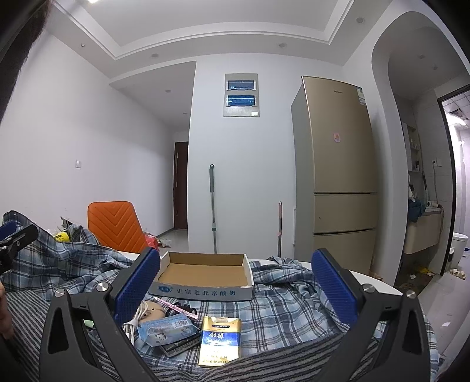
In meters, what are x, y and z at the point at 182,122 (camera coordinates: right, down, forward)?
(-1.129, -1.648, 3.669)

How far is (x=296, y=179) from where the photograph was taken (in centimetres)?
148.6

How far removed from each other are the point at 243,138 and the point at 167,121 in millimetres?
2826

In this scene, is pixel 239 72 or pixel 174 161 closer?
pixel 239 72

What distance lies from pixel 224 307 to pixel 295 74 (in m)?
2.017

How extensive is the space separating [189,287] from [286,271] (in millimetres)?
230

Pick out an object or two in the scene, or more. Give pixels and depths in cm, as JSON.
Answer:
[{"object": "open cardboard box", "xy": [206, 275], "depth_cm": 45.9}, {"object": "fridge", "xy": [337, 176], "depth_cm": 99.1}, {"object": "tissue pack", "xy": [166, 327], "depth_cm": 18.8}, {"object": "cigarette pack", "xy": [220, 341], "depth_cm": 18.7}]

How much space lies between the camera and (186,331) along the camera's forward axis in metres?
0.196

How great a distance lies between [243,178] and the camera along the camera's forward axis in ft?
5.073

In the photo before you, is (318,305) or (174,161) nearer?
(318,305)

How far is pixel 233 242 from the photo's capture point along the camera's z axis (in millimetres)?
1554

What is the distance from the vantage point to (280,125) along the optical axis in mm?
1512

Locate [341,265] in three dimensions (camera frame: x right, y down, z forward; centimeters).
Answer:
(72.2, 46.4, 99.7)

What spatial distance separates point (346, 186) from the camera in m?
0.986

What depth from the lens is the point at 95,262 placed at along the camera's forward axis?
372 millimetres

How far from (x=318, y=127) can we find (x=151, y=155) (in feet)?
10.115

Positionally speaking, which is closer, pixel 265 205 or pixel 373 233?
pixel 373 233

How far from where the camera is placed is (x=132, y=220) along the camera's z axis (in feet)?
3.344
